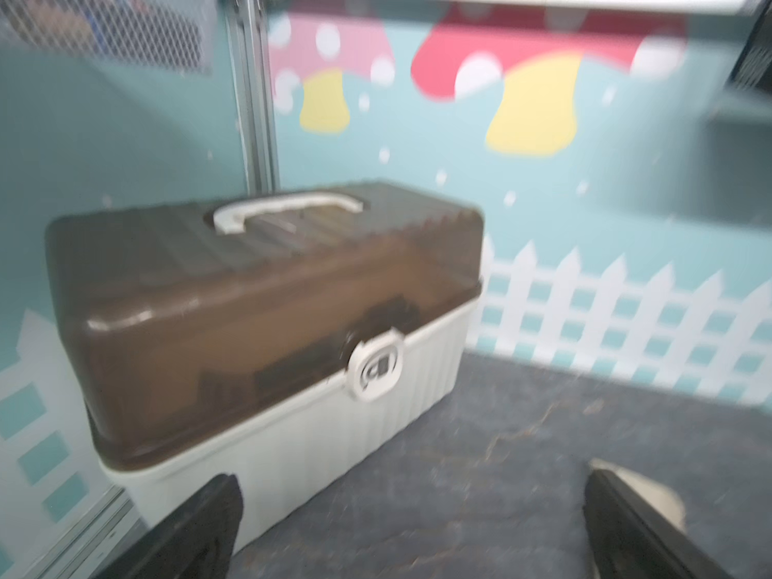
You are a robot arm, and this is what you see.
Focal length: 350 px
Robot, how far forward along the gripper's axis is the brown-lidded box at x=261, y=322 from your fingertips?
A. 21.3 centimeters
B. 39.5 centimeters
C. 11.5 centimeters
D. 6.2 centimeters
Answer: C
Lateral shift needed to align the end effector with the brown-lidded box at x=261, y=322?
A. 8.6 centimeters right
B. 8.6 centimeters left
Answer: B
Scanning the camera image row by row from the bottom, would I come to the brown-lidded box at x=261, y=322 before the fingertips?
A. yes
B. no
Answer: B
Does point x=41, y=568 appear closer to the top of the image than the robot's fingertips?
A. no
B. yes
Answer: A
